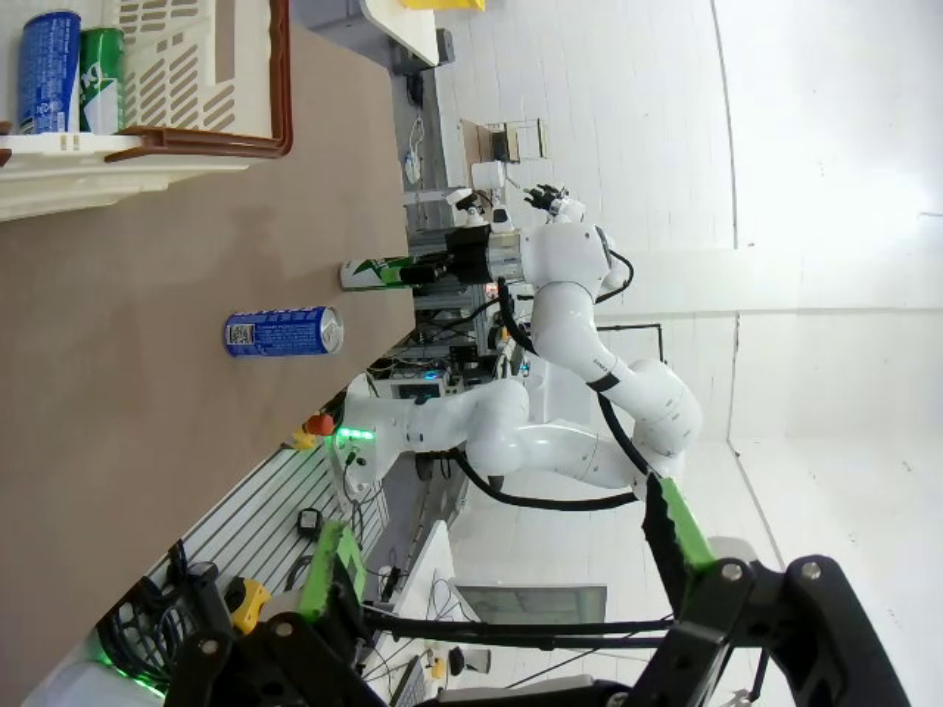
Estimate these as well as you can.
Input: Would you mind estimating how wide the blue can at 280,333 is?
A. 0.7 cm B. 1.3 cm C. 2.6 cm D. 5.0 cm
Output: D.
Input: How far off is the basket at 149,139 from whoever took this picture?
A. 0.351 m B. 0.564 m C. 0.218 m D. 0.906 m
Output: C.
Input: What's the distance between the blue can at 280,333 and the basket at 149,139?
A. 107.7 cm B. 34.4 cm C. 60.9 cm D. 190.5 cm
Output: B.
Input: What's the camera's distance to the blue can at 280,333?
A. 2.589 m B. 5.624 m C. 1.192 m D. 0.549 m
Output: D.
